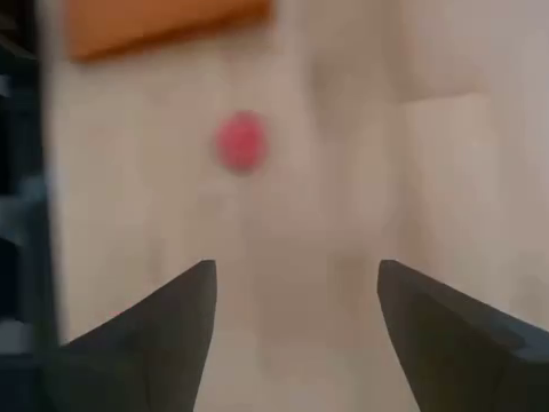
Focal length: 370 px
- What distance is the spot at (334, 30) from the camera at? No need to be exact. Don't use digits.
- twenty-two centimetres
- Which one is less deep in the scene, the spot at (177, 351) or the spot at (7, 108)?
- the spot at (177, 351)
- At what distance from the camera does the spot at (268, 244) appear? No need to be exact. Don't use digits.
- twenty-one centimetres
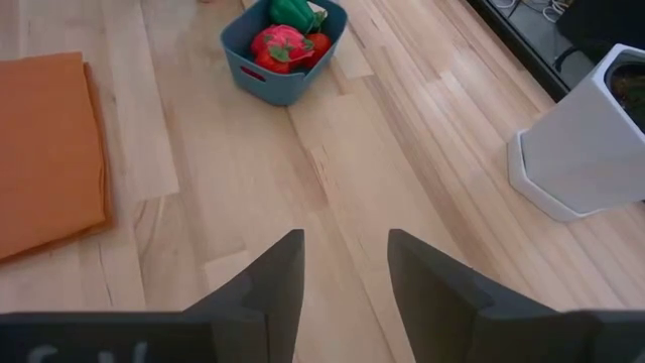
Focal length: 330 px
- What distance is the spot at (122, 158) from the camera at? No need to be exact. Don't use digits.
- thirty-three centimetres
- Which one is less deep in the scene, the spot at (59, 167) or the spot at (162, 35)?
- the spot at (59, 167)
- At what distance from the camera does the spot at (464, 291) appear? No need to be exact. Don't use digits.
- six centimetres
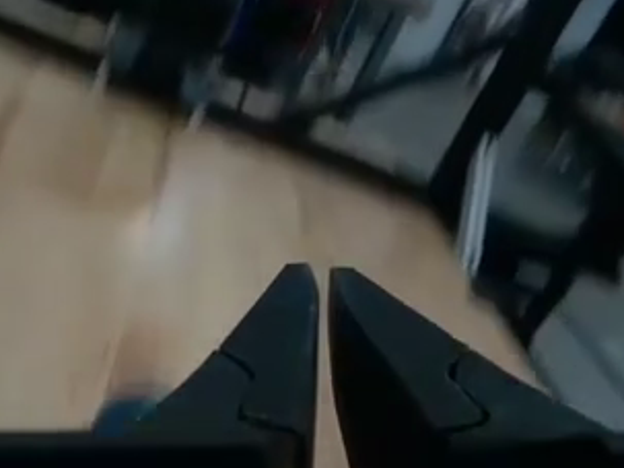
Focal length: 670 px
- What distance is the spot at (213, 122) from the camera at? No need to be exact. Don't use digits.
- seventy-five centimetres
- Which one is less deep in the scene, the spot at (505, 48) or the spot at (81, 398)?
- the spot at (81, 398)
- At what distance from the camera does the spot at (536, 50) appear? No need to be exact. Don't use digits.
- seventy-five centimetres
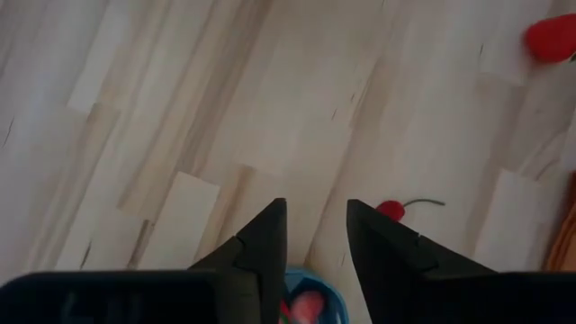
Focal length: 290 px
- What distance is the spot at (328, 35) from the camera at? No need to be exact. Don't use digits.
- twenty-seven centimetres
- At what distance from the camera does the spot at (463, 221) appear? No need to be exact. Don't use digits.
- twenty-six centimetres
